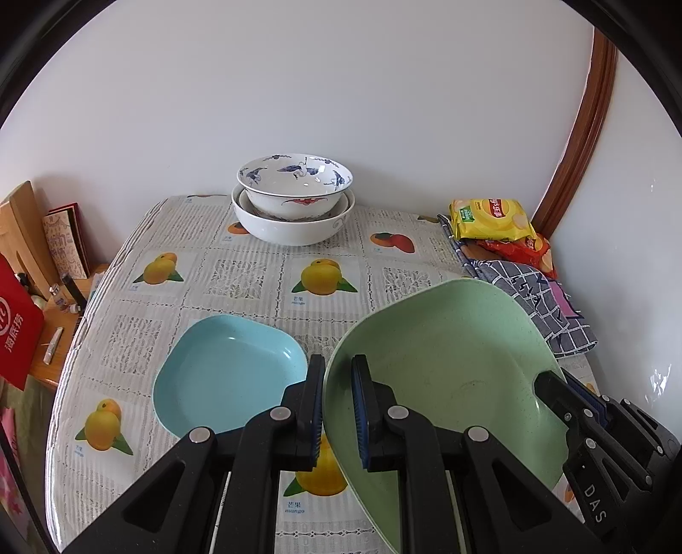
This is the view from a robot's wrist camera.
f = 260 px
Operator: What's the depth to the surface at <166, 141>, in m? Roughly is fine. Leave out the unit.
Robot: 0.38
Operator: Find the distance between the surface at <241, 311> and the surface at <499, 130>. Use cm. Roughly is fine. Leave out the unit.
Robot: 63
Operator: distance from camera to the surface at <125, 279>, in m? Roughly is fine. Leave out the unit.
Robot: 0.30
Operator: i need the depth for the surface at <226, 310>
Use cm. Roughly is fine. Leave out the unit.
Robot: 31
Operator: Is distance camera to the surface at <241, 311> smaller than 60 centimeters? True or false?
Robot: true
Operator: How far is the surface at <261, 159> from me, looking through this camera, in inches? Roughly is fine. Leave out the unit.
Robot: 16
